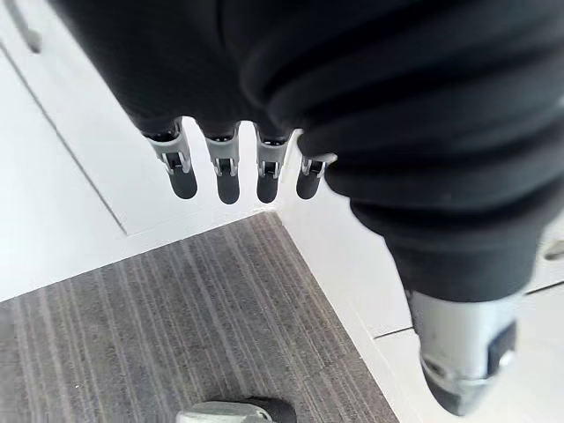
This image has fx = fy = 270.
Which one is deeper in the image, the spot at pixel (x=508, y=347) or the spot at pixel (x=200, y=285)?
the spot at pixel (x=200, y=285)

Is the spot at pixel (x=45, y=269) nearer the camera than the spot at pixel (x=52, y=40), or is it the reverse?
the spot at pixel (x=52, y=40)

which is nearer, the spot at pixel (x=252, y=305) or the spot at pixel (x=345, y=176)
the spot at pixel (x=345, y=176)

